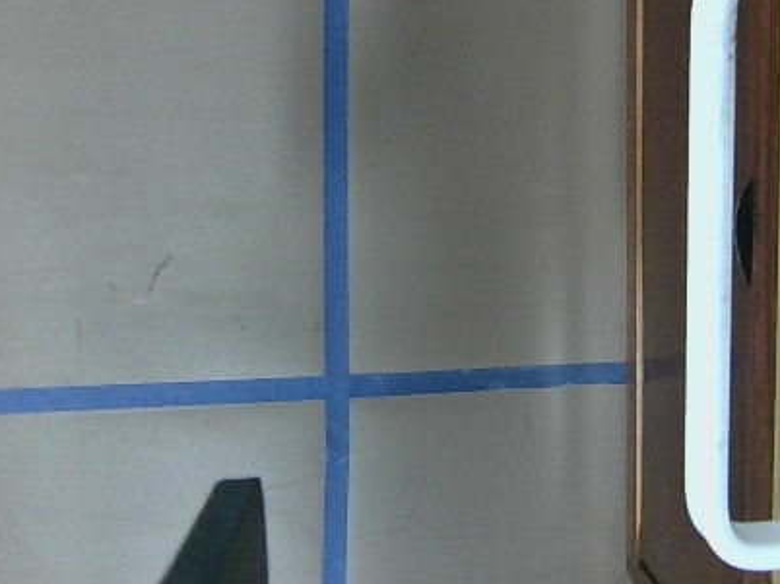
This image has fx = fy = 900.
### what move, relative to the hand itself, reaches the whitish handle located at (753, 546)
Give it in centimeters.
6.5 cm right, 5.3 cm down, 7.7 cm forward

